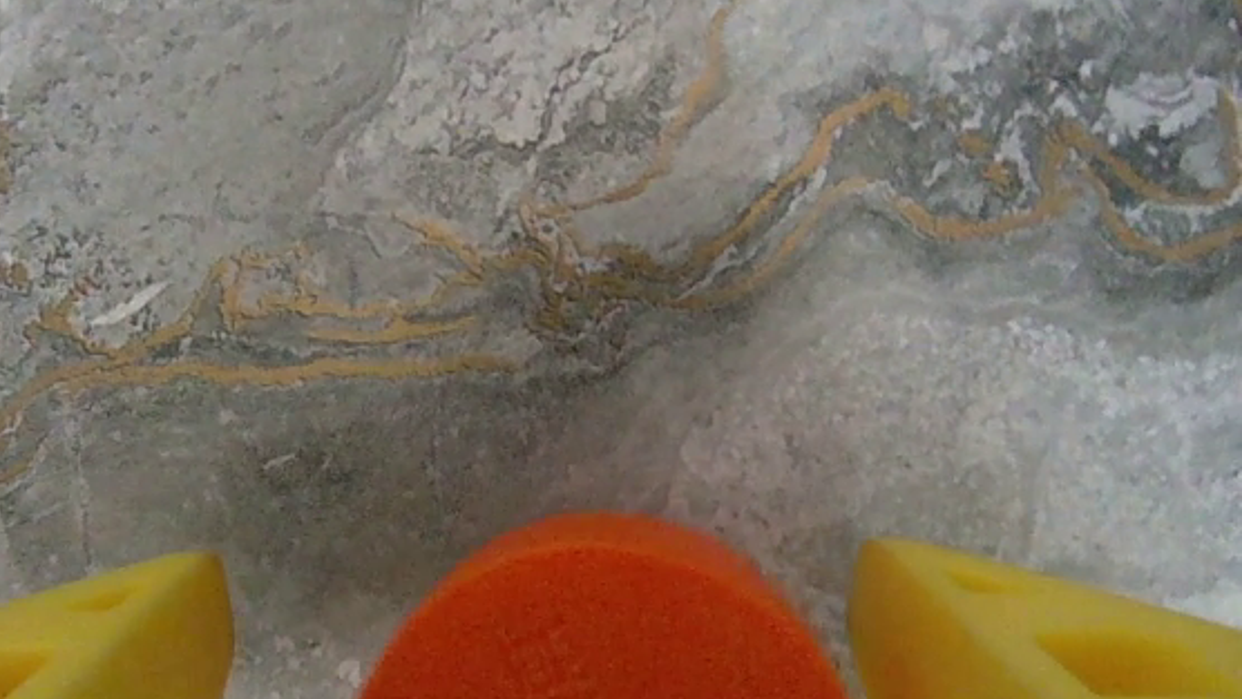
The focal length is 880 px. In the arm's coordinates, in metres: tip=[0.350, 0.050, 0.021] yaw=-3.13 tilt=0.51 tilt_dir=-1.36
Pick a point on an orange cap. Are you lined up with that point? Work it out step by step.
Orange cap: at (604, 655)
Spot straight below the gripper: (540, 590)
Gap right in the image ≈ 0.007 m
Gap up in the image ≈ -0.003 m
Image right, in the arm's axes = (cos(yaw), sin(yaw)) = (cos(-3.13), sin(-3.13)) = (-1.000, -0.012)
Image up, in the arm's axes = (-sin(yaw), cos(yaw)) = (0.012, -1.000)
Move = gap right × image right + gap up × image up = 0.007 × (-1.000, -0.012) + (-0.003) × (0.012, -1.000) = (-0.007, 0.003) m
Goal = tip + move = (0.350, 0.050) + (-0.007, 0.003) = (0.343, 0.053) m
Length of the move = √((-0.007)² + 0.003²) = 0.008 m
Lined up (within 0.02 m)? 0.008 < 0.02, so yes
